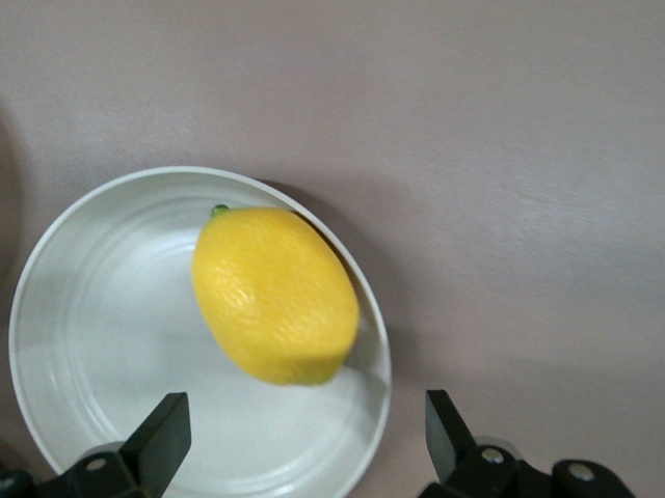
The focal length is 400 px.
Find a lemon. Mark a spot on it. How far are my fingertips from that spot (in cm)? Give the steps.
Where the fingertips would meet: pixel (308, 396), depth ~ 16.4 cm
Lemon: pixel (275, 295), depth ~ 15.4 cm
Forward = object depth - fingertip depth = 15.4 - 16.4 = -1.0 cm
Right of the fingertips ~ -1.2 cm
Down from the fingertips ~ -4.3 cm
Distance = sqrt(forward**2 + right**2 + down**2) = sqrt((-1.0)**2 + (-1.2)**2 + (-4.3)**2) = 4.6 cm
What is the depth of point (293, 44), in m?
0.20
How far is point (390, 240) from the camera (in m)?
0.21
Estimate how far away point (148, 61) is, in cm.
21.5
